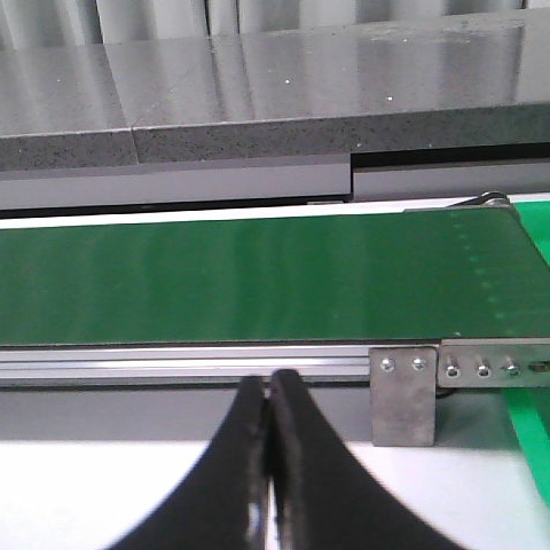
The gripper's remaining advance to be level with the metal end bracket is 6.1in.
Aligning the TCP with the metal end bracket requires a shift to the right.
